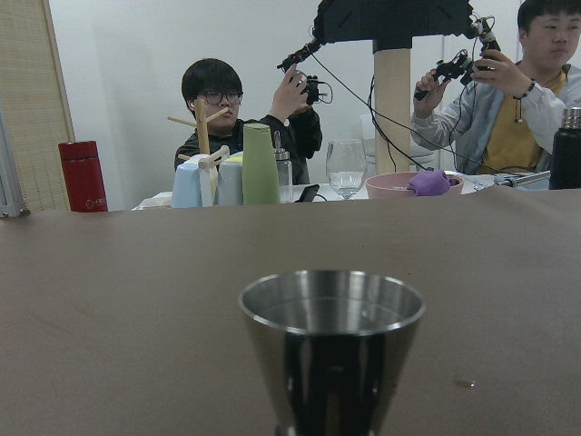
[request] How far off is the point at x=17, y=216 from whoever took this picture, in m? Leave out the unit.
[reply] 0.726
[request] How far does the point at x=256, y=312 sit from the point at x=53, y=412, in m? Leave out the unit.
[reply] 0.147
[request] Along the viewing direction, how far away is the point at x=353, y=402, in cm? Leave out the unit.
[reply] 16.8
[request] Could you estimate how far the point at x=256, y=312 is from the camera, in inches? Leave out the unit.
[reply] 8.4
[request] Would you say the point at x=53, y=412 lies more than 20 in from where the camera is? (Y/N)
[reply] N
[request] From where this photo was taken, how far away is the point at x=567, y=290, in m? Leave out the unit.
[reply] 0.359
